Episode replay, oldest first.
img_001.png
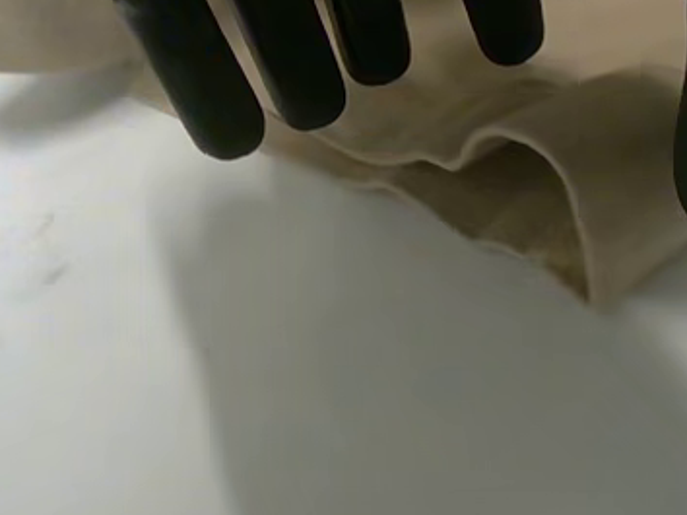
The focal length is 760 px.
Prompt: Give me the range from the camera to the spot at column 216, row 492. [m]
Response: 0.131

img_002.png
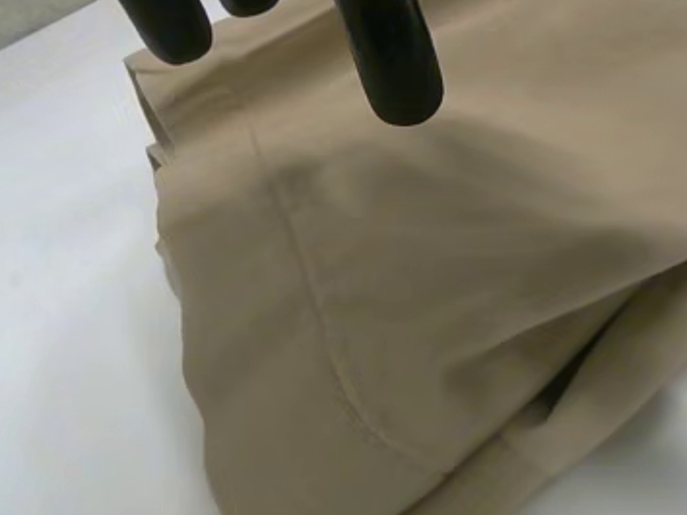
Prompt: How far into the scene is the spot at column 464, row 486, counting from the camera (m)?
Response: 0.165

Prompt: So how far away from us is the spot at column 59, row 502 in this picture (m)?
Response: 0.216

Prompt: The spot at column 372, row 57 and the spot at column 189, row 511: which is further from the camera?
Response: spot at column 189, row 511

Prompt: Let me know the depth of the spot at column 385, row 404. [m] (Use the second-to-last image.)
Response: 0.127

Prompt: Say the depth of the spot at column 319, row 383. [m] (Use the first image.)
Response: 0.136

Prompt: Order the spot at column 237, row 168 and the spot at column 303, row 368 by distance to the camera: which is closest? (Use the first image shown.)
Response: spot at column 303, row 368

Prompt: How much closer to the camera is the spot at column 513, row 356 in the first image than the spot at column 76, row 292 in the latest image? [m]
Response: 0.172

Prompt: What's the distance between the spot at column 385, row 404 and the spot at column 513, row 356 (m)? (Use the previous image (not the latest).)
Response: 0.022

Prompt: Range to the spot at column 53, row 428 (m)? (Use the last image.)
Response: 0.241

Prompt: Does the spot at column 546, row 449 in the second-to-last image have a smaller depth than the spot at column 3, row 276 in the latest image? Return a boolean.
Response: true

